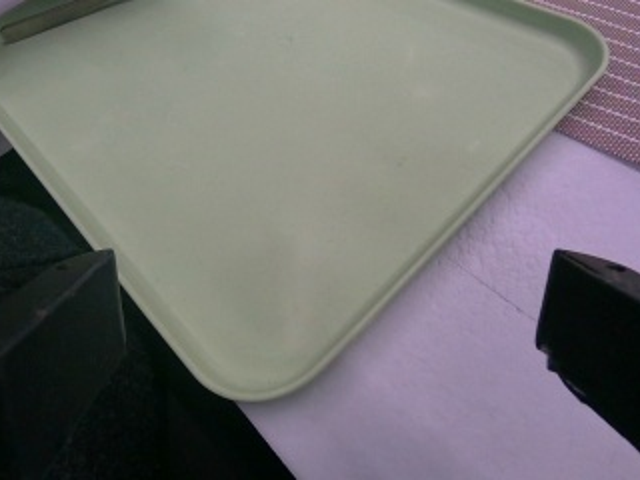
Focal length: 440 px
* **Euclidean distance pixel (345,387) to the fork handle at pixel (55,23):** 360 millimetres
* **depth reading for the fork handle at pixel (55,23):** 333 millimetres
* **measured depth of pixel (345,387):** 175 millimetres
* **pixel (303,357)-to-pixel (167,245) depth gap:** 36 millimetres
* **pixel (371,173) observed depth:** 223 millimetres
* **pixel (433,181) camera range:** 217 millimetres
